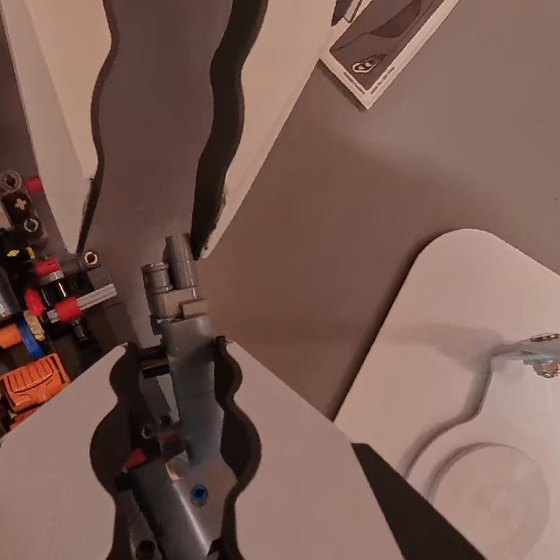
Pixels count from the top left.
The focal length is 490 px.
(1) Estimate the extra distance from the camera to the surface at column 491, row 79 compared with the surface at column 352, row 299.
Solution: 3.6 centimetres.
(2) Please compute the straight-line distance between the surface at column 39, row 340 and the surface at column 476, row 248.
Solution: 19.9 centimetres.
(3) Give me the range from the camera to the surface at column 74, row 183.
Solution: 12.1 centimetres.
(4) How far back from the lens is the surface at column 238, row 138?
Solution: 13.6 centimetres.
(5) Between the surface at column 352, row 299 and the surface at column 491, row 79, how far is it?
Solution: 11.8 centimetres.
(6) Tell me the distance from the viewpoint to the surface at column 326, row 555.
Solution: 6.8 centimetres.
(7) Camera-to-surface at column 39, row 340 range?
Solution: 16.5 centimetres.
